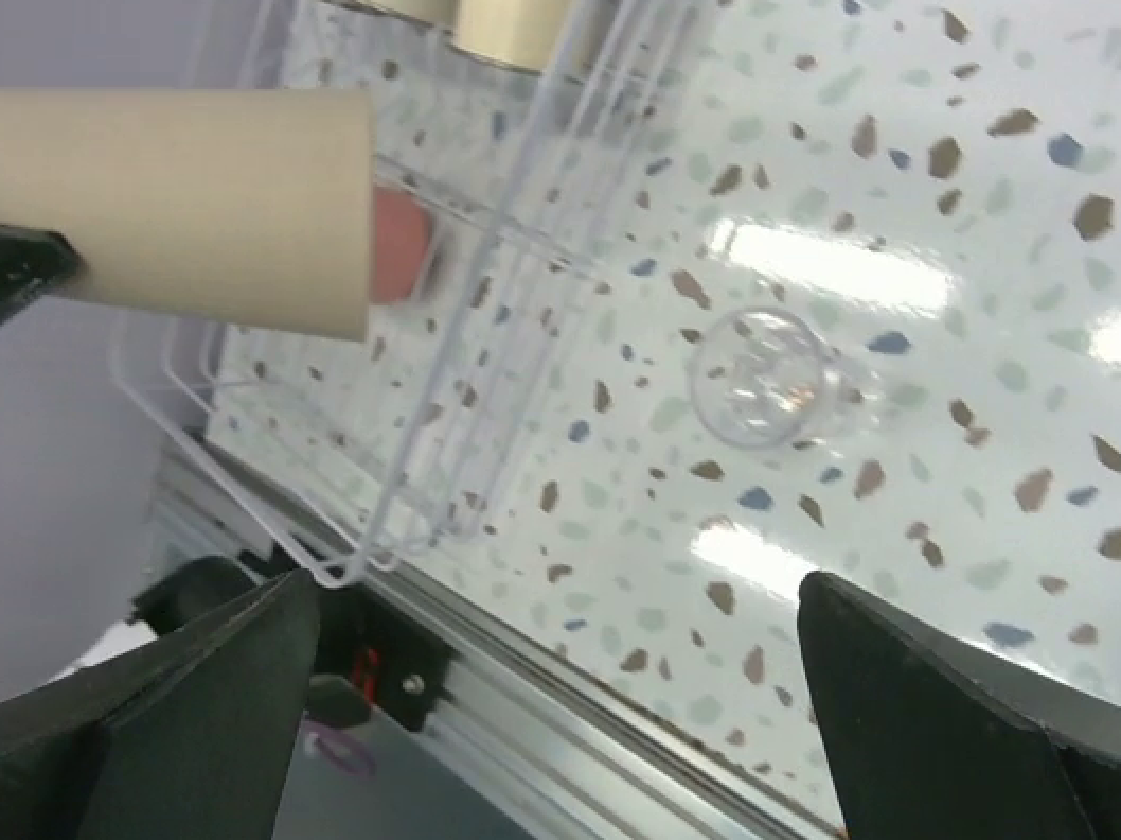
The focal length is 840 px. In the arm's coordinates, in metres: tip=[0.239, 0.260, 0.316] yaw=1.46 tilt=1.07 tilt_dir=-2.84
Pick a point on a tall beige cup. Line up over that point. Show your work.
Tall beige cup: at (166, 204)
Where the gripper would land: (939, 561)
Offset right in the picture ≈ -0.152 m
Offset up in the picture ≈ 0.111 m
Picture right, in the arm's axes = (cos(yaw), sin(yaw)) = (cos(1.46), sin(1.46)) = (0.111, 0.994)
Picture up, in the arm's axes = (-sin(yaw), cos(yaw)) = (-0.994, 0.111)
Move = offset right * picture right + offset up * picture up = -0.152 * (0.111, 0.994) + 0.111 * (-0.994, 0.111) = (-0.127, -0.139) m
Target = tip + move = (0.239, 0.260) + (-0.127, -0.139) = (0.112, 0.121) m
Length of the move = sqrt((-0.127)^2 + (-0.139)^2) = 0.188 m
Lined up to begin with (within 0.02 m)? 0.188 >= 0.02, so no
